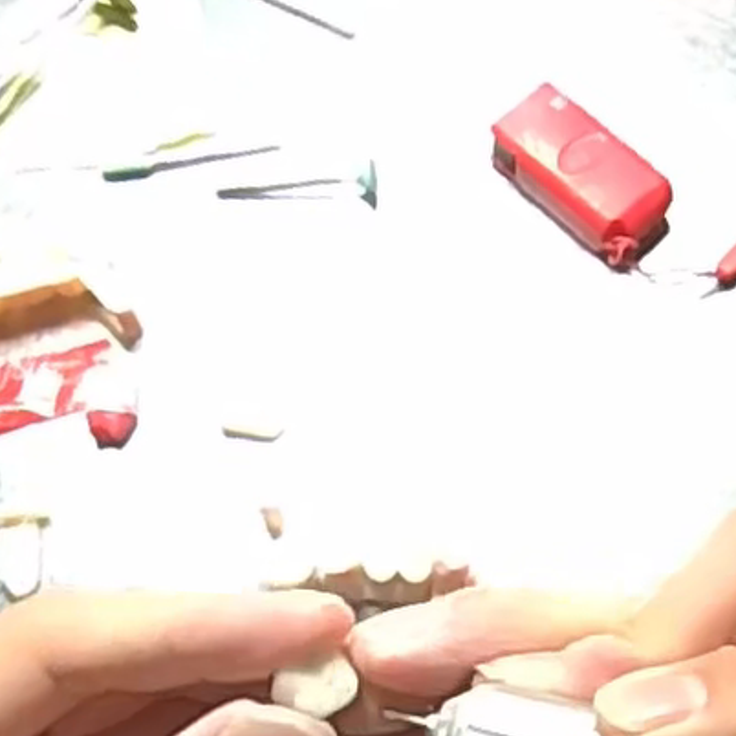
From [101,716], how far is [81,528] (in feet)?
0.228

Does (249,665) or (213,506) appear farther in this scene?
(213,506)

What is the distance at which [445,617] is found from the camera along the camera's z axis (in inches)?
6.95

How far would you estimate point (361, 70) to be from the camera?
0.317 metres

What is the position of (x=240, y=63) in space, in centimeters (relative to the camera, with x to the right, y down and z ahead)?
(-3.2, -8.0, 32.0)

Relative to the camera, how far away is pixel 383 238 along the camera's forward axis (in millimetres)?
294

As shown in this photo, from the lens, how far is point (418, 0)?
32.7 cm

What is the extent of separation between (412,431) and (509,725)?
120 mm

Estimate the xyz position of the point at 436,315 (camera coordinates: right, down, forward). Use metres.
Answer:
(0.017, -0.013, 0.286)

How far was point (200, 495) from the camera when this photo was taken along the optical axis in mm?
266

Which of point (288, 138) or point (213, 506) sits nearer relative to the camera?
point (213, 506)

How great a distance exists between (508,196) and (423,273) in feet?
0.098

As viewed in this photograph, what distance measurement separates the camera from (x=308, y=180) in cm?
29.9

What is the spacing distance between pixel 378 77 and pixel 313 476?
113 mm

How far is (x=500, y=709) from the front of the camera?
0.162 meters

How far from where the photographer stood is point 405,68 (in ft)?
1.038

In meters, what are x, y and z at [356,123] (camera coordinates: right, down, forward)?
(-0.002, -0.063, 0.309)

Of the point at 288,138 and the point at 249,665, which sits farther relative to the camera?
the point at 288,138

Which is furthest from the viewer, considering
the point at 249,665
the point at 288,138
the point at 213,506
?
the point at 288,138

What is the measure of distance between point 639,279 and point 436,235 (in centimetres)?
5.2

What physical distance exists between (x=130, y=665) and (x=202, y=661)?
1.0cm

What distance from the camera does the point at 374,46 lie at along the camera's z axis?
12.61 inches

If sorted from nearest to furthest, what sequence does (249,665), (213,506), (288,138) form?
(249,665), (213,506), (288,138)
